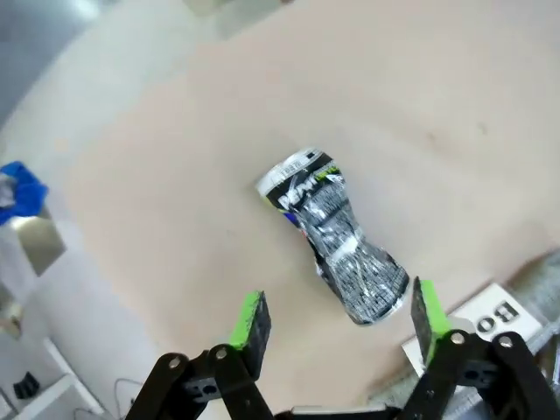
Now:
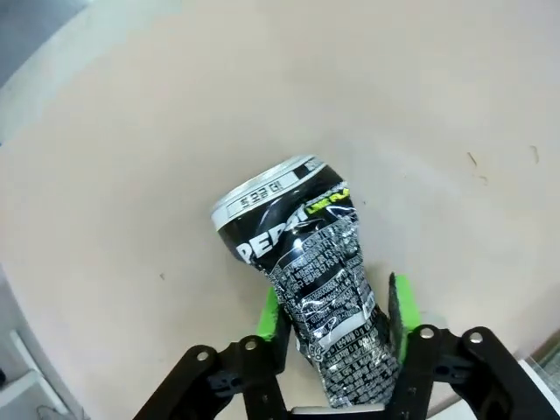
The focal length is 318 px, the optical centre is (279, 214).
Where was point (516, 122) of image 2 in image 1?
[464, 105]
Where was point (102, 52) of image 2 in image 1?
[164, 79]
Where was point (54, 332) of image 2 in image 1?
[136, 289]
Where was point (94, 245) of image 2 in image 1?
[173, 215]
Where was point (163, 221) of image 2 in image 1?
[224, 193]
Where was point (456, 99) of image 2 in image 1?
[415, 94]
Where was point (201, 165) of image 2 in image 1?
[248, 154]
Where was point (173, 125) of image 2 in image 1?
[226, 129]
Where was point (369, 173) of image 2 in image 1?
[358, 150]
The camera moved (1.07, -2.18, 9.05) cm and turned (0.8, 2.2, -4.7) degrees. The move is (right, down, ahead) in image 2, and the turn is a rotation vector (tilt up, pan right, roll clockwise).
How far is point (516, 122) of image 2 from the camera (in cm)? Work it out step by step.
Match in image 1: (464, 105)
Lens distortion: too large to triangulate
Estimated depth ~ 16.4 cm
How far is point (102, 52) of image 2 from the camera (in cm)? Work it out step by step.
Match in image 1: (164, 79)
Lens distortion: too large to triangulate
Estimated depth ~ 16.4 cm
